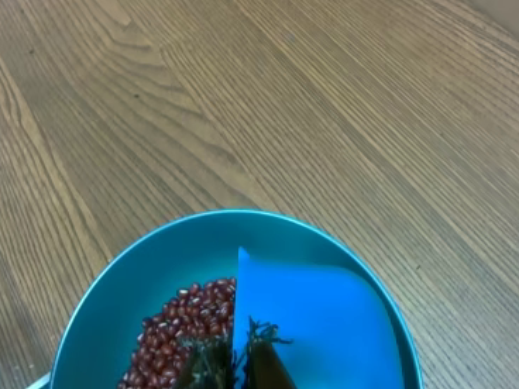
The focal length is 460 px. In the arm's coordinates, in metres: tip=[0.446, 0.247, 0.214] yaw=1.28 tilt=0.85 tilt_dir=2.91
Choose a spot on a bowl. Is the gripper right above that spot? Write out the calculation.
Bowl: pixel (88, 351)
Where the gripper would land: (272, 383)
Offset right in the image ~ -0.090 m
Offset up in the image ~ 0.013 m
Image right, in the arm's axes = (cos(yaw), sin(yaw)) = (cos(1.28), sin(1.28)) = (0.287, 0.958)
Image up, in the arm's axes = (-sin(yaw), cos(yaw)) = (-0.958, 0.287)
Move = offset right * image right + offset up * image up = -0.090 * (0.287, 0.958) + 0.013 * (-0.958, 0.287) = (-0.038, -0.082) m
New position = tip + move = (0.446, 0.247) + (-0.038, -0.082) = (0.408, 0.165) m
Distance to move = sqrt((-0.038)**2 + (-0.082)**2) = 0.090 m
Lined up (within 0.02 m)? 0.090 >= 0.02, so no
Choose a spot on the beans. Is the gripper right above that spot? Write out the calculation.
Beans: pixel (168, 351)
Where the gripper would land: (272, 383)
Offset right in the image ~ -0.056 m
Offset up in the image ~ 0.016 m
Image right, in the arm's axes = (cos(yaw), sin(yaw)) = (cos(1.28), sin(1.28)) = (0.287, 0.958)
Image up, in the arm's axes = (-sin(yaw), cos(yaw)) = (-0.958, 0.287)
Move = offset right * image right + offset up * image up = -0.056 * (0.287, 0.958) + 0.016 * (-0.958, 0.287) = (-0.031, -0.049) m
New position = tip + move = (0.446, 0.247) + (-0.031, -0.049) = (0.415, 0.198) m
Distance to move = sqrt((-0.031)**2 + (-0.049)**2) = 0.058 m
Lined up (within 0.02 m)? 0.058 >= 0.02, so no
